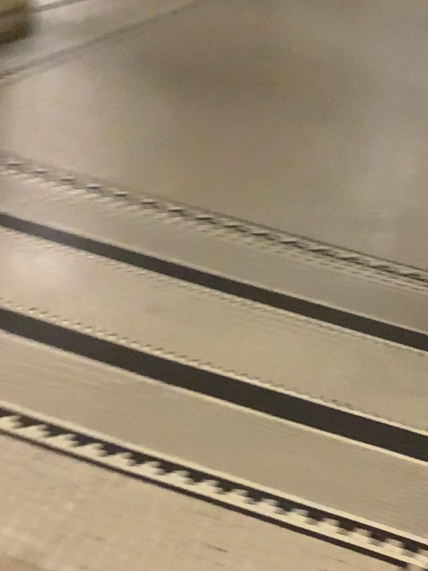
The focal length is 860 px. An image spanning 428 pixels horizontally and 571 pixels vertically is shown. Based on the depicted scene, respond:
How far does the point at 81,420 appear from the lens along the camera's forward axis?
2.28m

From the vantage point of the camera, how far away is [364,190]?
407 cm

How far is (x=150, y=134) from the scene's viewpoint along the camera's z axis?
4.35 metres

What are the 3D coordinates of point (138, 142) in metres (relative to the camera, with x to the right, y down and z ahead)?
(-0.36, -0.69, 4.22)

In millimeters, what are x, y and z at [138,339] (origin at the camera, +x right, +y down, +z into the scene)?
(-234, 169, 2664)

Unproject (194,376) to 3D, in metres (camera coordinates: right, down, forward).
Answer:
(-0.06, 0.27, 2.52)

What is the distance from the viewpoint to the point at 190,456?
220 centimetres

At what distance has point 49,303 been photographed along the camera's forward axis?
2797 mm

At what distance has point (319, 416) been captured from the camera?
2407 mm

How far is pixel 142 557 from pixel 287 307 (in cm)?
128

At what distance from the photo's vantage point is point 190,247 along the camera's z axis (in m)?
3.30

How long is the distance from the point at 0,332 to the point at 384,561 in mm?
1337

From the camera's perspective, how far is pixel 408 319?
2997 millimetres

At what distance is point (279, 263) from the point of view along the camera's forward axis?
3.27 m
